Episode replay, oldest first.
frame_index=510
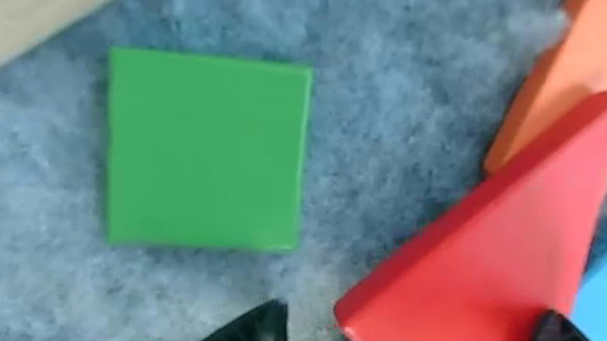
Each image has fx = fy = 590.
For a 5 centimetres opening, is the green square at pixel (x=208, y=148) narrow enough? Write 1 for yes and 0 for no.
1
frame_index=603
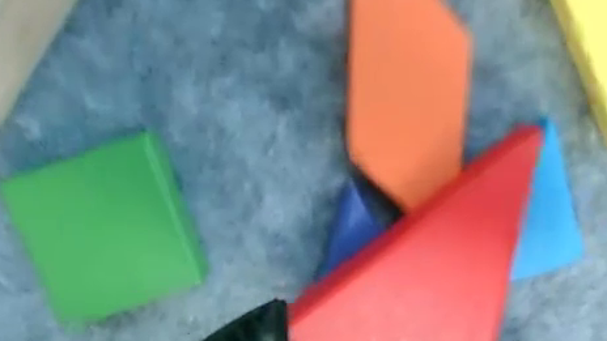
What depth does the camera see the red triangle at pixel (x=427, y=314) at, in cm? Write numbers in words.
Thirteen centimetres
